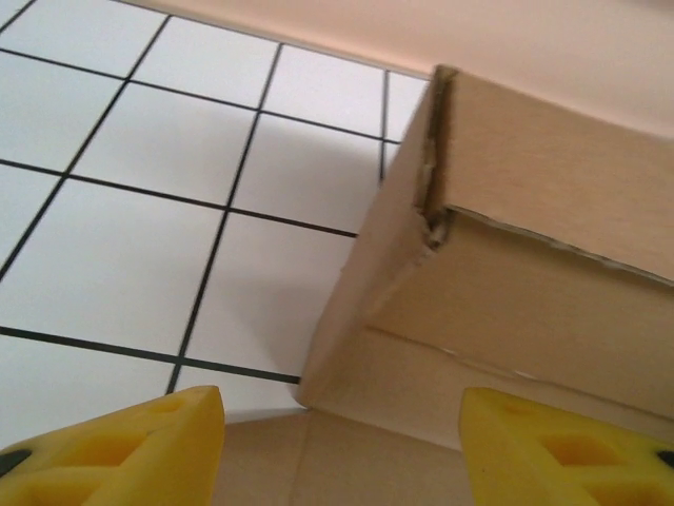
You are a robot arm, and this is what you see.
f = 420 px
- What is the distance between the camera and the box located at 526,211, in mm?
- 82 mm
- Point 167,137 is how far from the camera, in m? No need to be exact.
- 0.29 m
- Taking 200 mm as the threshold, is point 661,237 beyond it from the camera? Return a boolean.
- false
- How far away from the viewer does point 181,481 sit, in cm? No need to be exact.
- 7 cm
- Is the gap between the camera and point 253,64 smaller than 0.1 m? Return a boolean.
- false
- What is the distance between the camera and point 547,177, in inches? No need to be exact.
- 4 in
